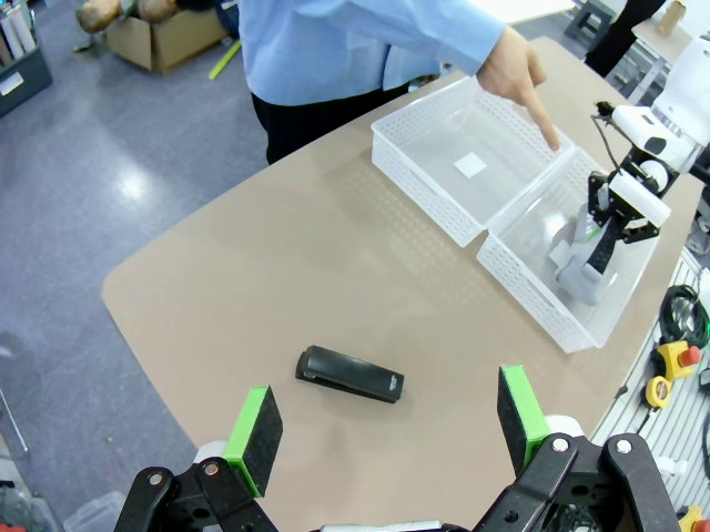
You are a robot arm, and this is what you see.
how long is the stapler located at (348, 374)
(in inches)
Around 4.6 in.
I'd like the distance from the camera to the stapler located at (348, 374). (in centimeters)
Around 41.2 cm.
